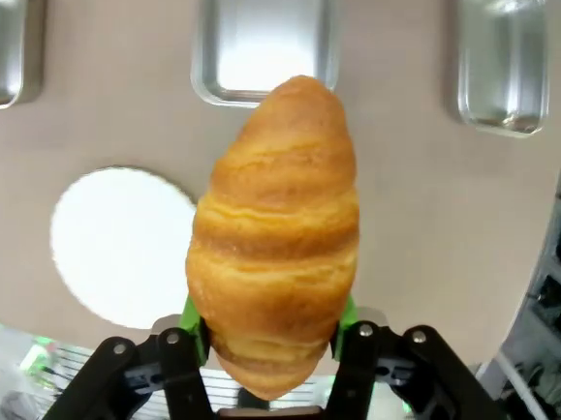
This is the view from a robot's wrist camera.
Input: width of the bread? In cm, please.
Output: 5.3cm.
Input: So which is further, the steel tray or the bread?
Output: The steel tray.
